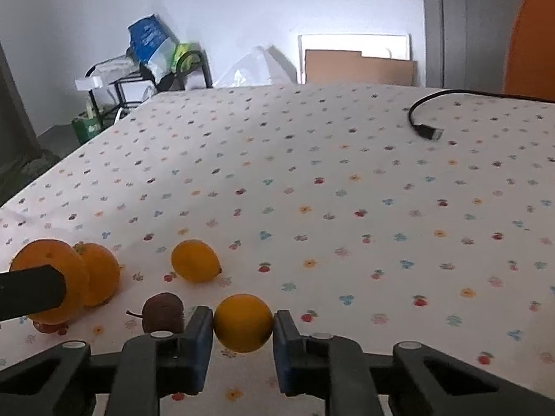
> If the small orange near (243, 322) had to go to where the yellow-orange fruit near (196, 261) is, what would the move be in the camera's left/right, up/down and forward/back directions? Measure in cm. Use signs: + is left and down and forward.
+2.6, -1.0, +9.7
> Horizontal centring check: should the dark brown fruit near (164, 313) move left or right, with the camera held still?
right
> Is the yellow-orange fruit near (196, 261) under 1.4 cm wide?
no
> Answer farther or closer: relative to the camera, which way must the small orange near (243, 322) move to reach the dark brown fruit near (164, 313)?
farther
